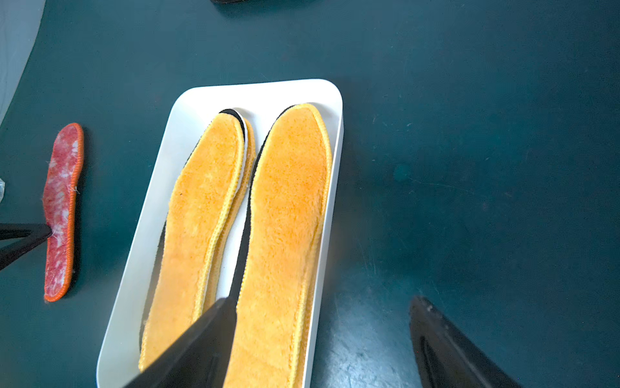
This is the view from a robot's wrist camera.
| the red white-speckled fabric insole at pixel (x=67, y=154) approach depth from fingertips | 248 mm. |
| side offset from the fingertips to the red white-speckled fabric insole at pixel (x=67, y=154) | 374 mm left. |
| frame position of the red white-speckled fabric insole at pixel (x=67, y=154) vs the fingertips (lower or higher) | Higher. |
